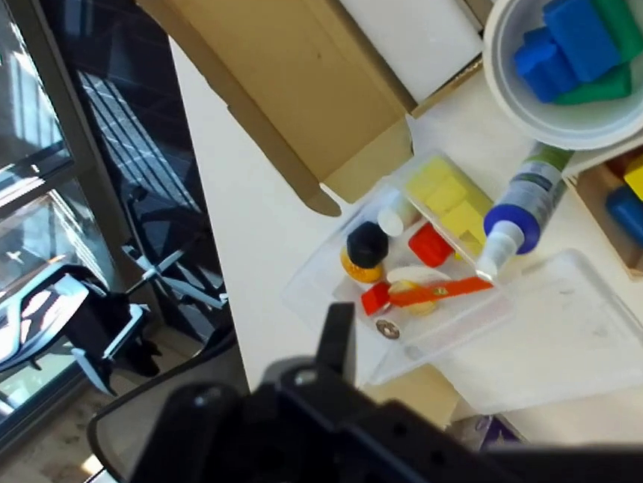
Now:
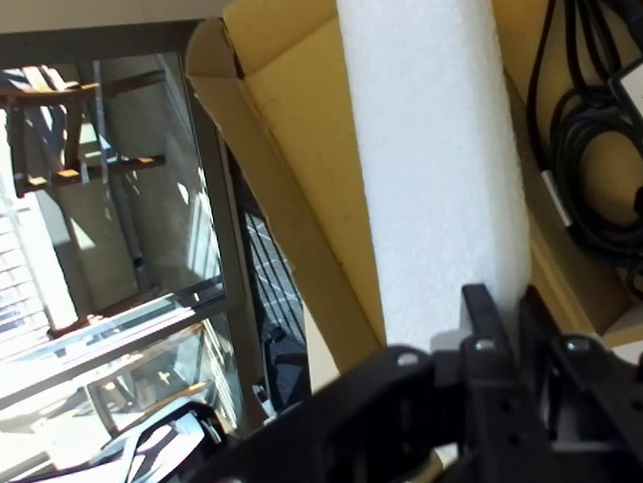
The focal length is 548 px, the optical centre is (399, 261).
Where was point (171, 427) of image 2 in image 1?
[50, 291]
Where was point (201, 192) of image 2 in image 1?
[17, 50]
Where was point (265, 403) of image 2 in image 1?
[140, 259]
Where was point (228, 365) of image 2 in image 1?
[88, 232]
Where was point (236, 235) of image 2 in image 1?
[72, 96]
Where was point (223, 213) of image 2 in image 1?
[52, 72]
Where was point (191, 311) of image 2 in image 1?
[37, 181]
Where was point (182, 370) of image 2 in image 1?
[34, 246]
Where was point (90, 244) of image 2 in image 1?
out of view
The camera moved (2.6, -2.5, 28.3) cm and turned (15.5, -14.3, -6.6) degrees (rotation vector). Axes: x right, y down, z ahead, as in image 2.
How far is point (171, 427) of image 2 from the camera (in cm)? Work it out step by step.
Same point in image 1: (50, 291)
Lens distortion: small
With the camera's turn undone = (50, 291) rotated by (-15.5, 14.3, 6.6) degrees = (200, 403)
Disparity in x = 200 − 171 = 29 px
Pixels from centre = 200 − 399 = -199 px
Depth = (focal length × move right − pixels from centre × move ahead) ÷ disparity = (548 × 2.6 − (-199) × 28.3) ÷ 29 = (1424.8 − (-5631.7)) ÷ 29 = 7056.5 ÷ 29 = 243.3 cm
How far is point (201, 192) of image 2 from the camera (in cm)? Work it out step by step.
Same point in image 1: (17, 50)
Lens distortion: small
With the camera's turn undone = (17, 50) rotated by (-15.5, 14.3, 6.6) degrees = (224, 195)
Disparity in x = 224 − 201 = 23 px
Pixels from centre = 224 − 399 = -175 px
Depth = (focal length × move right − pixels from centre × move ahead) ÷ disparity = (548 × 2.6 − (-175) × 28.3) ÷ 23 = (1424.8 − (-4952.5)) ÷ 23 = 6377.3 ÷ 23 = 277.3 cm
